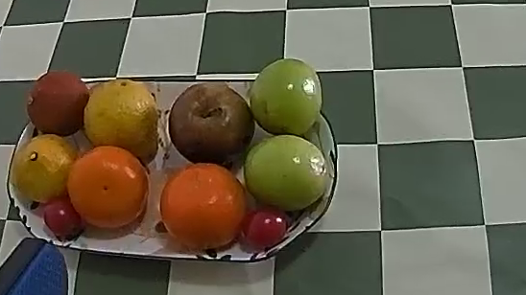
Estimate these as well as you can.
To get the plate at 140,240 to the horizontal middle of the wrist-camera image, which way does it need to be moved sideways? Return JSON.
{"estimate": "right"}

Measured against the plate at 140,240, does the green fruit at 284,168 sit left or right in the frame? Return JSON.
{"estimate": "right"}

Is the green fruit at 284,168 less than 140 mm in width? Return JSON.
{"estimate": true}

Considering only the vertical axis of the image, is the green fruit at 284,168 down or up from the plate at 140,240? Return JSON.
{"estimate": "up"}

